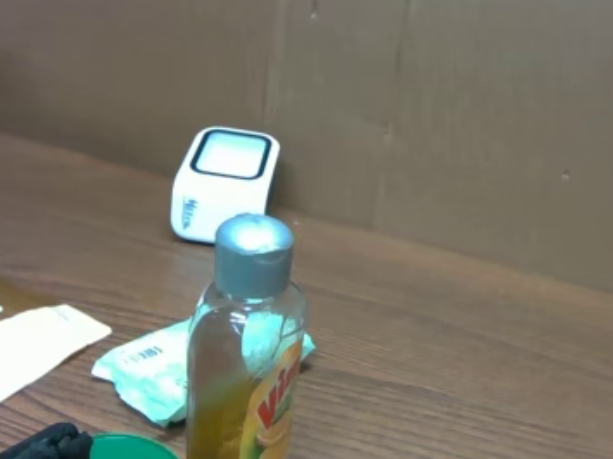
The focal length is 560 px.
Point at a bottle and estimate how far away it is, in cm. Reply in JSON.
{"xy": [247, 320], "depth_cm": 22.4}
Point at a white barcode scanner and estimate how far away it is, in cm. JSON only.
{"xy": [225, 175], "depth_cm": 54.9}
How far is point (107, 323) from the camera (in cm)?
41.6
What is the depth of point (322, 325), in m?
0.463
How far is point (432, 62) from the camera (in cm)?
57.6
